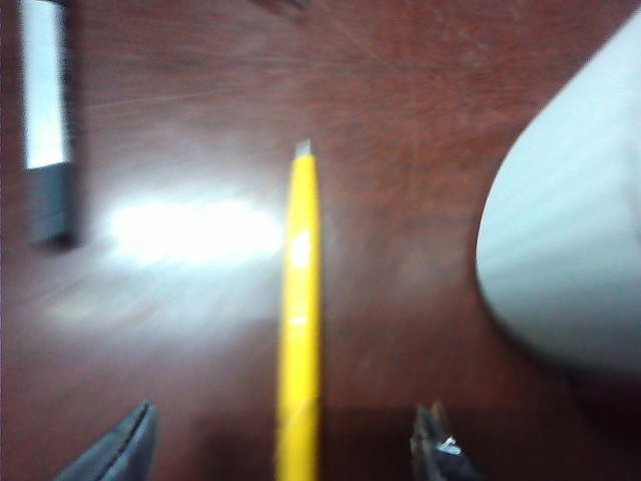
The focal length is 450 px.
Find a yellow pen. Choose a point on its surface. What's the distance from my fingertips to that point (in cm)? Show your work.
Where the fingertips would meet: pixel (283, 416), depth ~ 9.6 cm
Yellow pen: pixel (298, 312), depth ~ 13.0 cm
Forward = object depth - fingertip depth = 13.0 - 9.6 = 3.4 cm
Right of the fingertips ~ 0.1 cm
Down from the fingertips ~ -1.6 cm
Distance = sqrt(forward**2 + right**2 + down**2) = sqrt(3.4**2 + 0.1**2 + (-1.6)**2) = 3.8 cm
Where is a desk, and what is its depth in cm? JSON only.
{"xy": [401, 120], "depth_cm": 15.4}
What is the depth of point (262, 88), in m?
0.154
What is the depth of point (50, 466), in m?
0.127
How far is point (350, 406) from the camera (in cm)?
13.3
